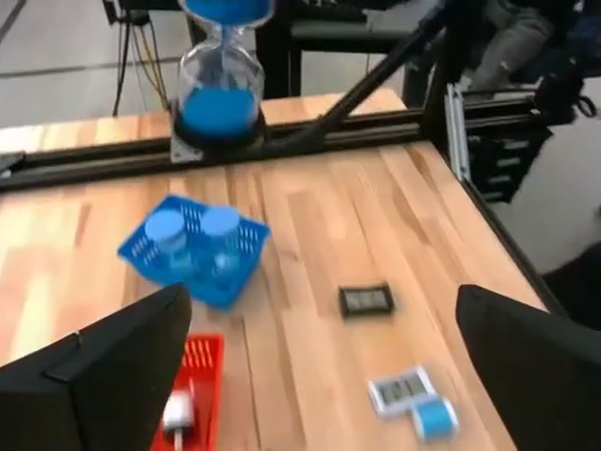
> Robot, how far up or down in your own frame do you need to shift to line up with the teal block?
Approximately 293 millimetres down.
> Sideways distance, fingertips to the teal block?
My estimate is 151 millimetres right.
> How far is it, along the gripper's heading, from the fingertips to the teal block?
About 249 millimetres along the axis.
